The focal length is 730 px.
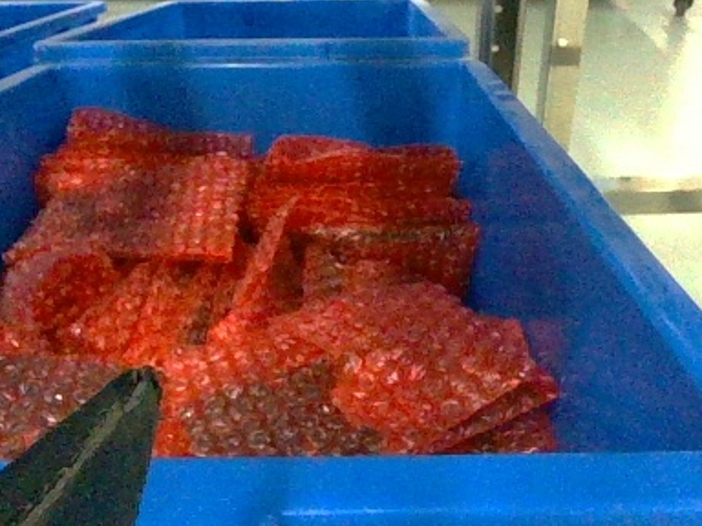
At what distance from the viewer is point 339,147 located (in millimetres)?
497

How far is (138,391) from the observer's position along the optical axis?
9.5 cm

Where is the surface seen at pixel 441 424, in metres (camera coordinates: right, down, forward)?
(0.034, 0.060, 0.276)

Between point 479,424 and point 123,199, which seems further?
point 123,199

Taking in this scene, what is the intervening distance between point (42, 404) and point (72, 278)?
107 millimetres

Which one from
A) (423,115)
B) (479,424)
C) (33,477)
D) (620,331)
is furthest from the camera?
(423,115)

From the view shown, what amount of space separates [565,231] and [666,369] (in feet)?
0.334

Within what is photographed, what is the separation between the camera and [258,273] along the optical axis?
395 millimetres

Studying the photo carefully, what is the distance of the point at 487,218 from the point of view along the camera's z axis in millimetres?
449

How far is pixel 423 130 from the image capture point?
583mm

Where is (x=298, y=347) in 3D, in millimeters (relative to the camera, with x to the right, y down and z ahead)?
(-22, 36, 318)

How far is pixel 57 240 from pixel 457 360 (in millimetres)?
269

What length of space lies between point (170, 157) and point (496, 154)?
239mm

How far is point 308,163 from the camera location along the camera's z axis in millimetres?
487

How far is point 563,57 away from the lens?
80.2 centimetres

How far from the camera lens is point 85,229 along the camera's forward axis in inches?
17.85

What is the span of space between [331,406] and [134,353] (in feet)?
0.351

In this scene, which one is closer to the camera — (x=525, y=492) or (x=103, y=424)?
(x=103, y=424)

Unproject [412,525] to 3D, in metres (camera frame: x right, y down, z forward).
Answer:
(0.012, 0.050, 0.143)

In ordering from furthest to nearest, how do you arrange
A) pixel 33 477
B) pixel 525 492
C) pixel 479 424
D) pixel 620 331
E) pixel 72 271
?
pixel 72 271
pixel 479 424
pixel 620 331
pixel 525 492
pixel 33 477

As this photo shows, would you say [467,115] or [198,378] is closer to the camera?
[198,378]

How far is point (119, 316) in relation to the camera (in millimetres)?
361

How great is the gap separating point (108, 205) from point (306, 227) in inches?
5.04
